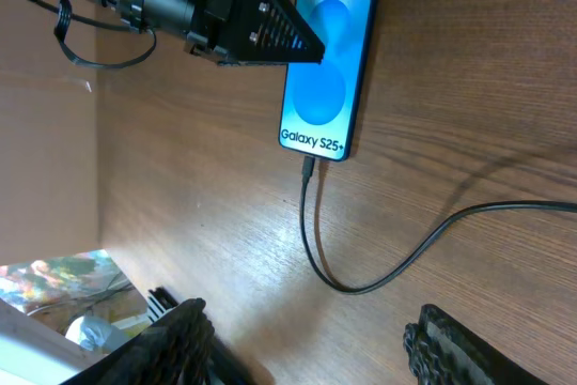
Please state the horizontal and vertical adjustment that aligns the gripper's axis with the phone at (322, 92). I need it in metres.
right 0.006 metres, up 0.023 metres
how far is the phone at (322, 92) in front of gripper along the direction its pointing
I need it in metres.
0.246 metres
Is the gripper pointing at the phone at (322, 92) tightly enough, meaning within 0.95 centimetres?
no
